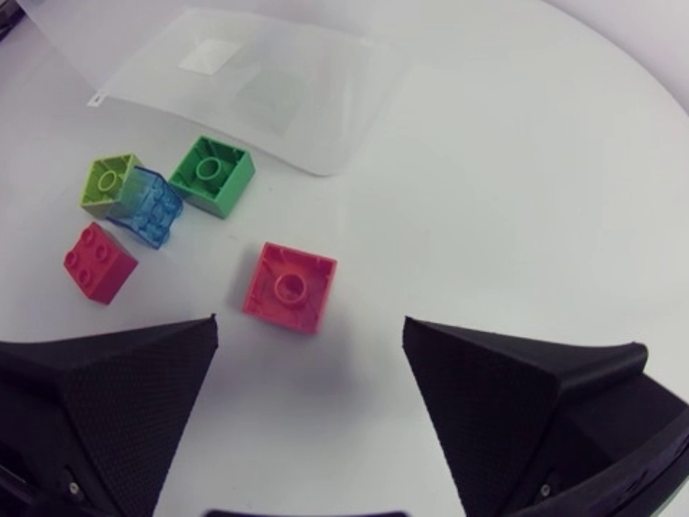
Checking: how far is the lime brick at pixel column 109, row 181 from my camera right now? 14.8 cm or so.
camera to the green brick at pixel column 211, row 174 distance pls Close to 15.5 cm.
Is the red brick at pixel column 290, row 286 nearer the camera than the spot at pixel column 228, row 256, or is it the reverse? The closer one is the red brick at pixel column 290, row 286.
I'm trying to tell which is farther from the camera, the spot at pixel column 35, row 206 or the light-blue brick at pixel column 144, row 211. Farther: the spot at pixel column 35, row 206
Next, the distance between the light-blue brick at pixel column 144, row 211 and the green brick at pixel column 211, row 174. Estimated: 4.1 cm.
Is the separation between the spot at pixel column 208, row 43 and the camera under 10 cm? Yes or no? No.
